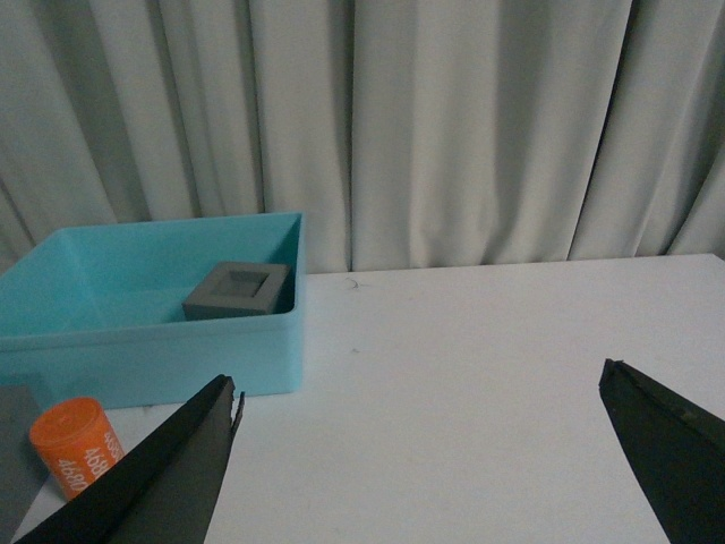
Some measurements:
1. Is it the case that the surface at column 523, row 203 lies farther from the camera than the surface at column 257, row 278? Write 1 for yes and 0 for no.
1
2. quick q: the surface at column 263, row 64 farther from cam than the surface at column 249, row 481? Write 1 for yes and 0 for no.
1
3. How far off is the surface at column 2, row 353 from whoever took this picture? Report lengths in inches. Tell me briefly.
Around 15.1 inches.
